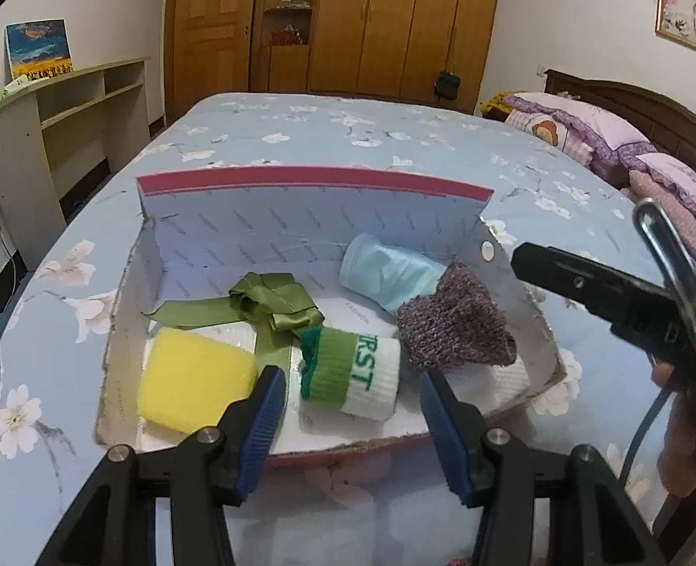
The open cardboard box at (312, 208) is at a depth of 231 millimeters.
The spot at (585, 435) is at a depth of 182 millimeters.
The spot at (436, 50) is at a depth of 2203 millimeters.
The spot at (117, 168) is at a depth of 1633 millimeters.
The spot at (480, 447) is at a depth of 71 millimeters.
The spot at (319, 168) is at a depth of 205 millimeters.
